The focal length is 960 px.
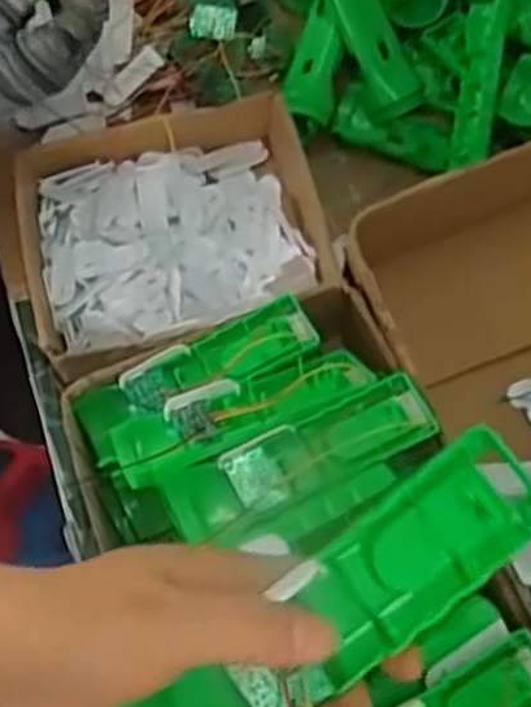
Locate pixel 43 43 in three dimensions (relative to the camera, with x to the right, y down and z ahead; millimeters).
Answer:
(-144, -202, 599)

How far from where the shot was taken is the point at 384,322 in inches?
24.46

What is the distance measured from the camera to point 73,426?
62.8cm

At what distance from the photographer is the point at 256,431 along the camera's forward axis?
0.584m

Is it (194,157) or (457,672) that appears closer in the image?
(457,672)

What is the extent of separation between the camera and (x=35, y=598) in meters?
0.315

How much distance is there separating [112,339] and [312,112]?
25.0 centimetres

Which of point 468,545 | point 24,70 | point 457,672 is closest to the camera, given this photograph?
point 468,545

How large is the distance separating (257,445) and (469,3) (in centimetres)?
45.6

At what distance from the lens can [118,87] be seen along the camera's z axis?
2.601 feet

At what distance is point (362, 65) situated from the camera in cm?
79.0

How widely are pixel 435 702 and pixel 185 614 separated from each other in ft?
0.870

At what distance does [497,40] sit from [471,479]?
0.514 meters

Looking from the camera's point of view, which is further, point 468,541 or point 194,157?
point 194,157

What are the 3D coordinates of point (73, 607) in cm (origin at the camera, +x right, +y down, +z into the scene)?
(-6.3, 8.3, 31.0)

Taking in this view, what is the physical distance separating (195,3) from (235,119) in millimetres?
131

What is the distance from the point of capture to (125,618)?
306 millimetres

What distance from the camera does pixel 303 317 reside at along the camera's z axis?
63.7 centimetres

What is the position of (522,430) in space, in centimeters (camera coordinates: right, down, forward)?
(16.7, 4.9, 66.5)

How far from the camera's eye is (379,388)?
1.981 feet

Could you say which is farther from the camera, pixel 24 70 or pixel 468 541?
pixel 24 70

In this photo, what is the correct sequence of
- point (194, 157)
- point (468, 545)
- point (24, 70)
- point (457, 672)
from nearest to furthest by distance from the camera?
point (468, 545) → point (457, 672) → point (24, 70) → point (194, 157)

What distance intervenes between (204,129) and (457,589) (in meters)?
0.487
